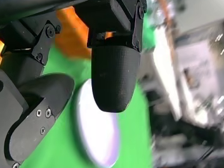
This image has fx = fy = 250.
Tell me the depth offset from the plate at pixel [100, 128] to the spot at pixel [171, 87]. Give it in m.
1.02 m farther.

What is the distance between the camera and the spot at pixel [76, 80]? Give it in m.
That's 0.54 m.

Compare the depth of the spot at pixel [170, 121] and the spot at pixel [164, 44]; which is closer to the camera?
The spot at pixel [164, 44] is closer to the camera.

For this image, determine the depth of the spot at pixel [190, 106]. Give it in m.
The depth is 2.78 m.

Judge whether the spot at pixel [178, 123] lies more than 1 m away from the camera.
yes

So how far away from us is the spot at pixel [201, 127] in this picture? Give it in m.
1.99 m, roughly.

